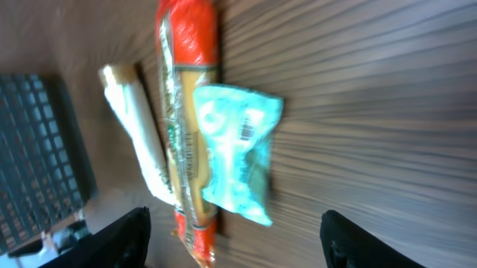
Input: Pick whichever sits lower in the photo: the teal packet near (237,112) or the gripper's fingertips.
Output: the gripper's fingertips
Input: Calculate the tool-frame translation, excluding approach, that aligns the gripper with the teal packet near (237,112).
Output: right by 0.0 centimeters, up by 0.2 centimeters
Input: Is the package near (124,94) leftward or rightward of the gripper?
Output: left
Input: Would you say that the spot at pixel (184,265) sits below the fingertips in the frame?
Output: yes
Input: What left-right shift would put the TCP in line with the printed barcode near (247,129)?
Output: right by 0.9 centimeters
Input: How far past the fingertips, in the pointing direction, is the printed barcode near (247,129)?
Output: 11.4 centimeters
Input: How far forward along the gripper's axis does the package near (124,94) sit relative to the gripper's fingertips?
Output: 23.2 centimeters
